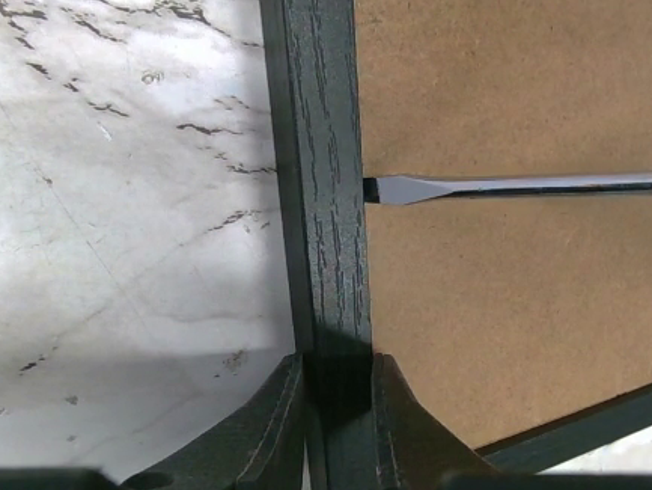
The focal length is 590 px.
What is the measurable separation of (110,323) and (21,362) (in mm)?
19

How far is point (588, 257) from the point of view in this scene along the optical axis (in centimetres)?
17.0

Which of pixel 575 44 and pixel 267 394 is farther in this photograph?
pixel 575 44

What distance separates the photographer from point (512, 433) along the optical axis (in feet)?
0.58

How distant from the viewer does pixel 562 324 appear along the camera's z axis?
173mm

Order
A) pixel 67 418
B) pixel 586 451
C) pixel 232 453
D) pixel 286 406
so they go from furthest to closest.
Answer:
pixel 586 451, pixel 67 418, pixel 286 406, pixel 232 453

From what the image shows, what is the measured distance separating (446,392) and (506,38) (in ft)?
0.31

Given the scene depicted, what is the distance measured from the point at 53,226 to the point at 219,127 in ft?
0.13

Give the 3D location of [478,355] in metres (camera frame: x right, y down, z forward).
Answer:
(0.043, 0.031, 0.163)

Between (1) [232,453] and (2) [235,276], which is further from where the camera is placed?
(2) [235,276]

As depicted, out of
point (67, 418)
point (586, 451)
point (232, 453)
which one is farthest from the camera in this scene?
point (586, 451)

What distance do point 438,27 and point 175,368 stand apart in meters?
0.10

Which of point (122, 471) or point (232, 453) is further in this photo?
point (122, 471)

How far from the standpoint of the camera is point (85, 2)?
117 millimetres

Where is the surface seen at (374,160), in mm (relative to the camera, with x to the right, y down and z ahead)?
(11, -19, 136)

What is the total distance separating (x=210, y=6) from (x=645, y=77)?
11.7 centimetres

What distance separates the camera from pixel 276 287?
0.14m

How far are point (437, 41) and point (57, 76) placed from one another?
7.9cm

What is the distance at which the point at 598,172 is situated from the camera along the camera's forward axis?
16.3 cm

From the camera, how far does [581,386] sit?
184mm

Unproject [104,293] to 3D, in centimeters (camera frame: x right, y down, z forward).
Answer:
(-4.8, 1.1, 13.0)

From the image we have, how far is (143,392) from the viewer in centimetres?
13.8

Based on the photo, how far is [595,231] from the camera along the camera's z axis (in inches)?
6.63
